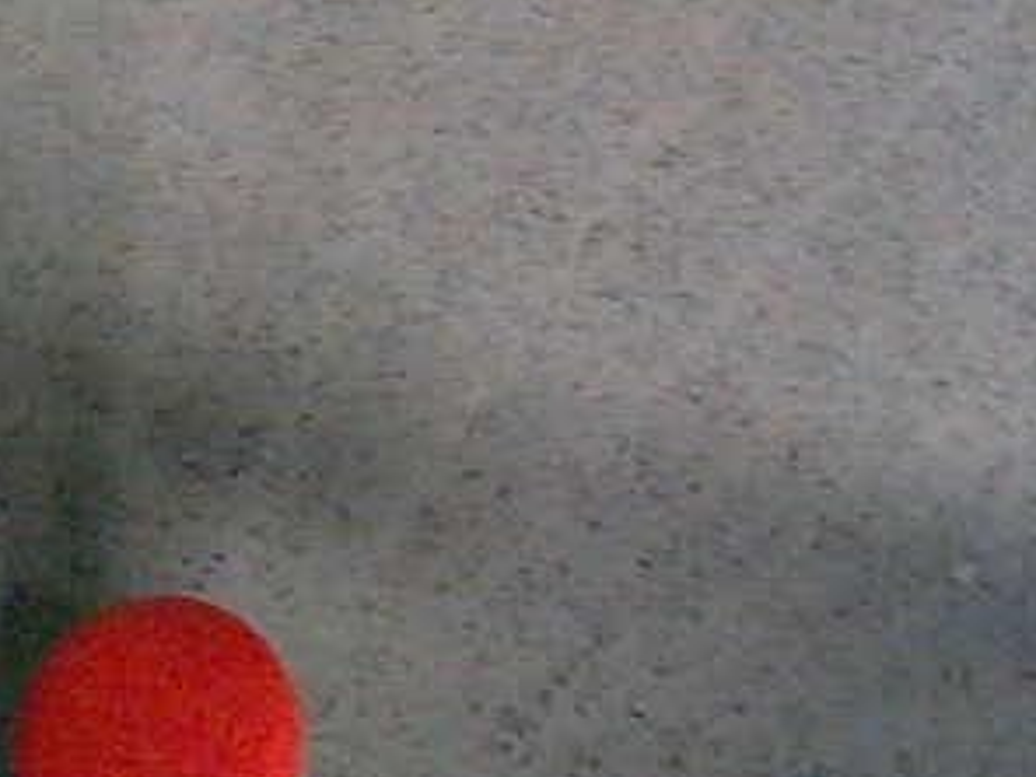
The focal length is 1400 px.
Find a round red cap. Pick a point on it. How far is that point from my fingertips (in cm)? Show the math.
Where the fingertips would meet: pixel (555, 529), depth ≈ 10.2 cm
Round red cap: pixel (159, 729), depth ≈ 18.2 cm
Forward = object depth − fingertip depth = 18.2 − 10.2 = 8.0 cm
Right of the fingertips ≈ -4.5 cm
Down from the fingertips ≈ 4.3 cm
Straight-line distance = √(forward² + right² + down²) = √(8.0² + (-4.5)² + 4.3²) = 10.1 cm
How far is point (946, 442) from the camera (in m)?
0.315
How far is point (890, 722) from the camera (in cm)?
27.3
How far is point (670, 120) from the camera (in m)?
0.353
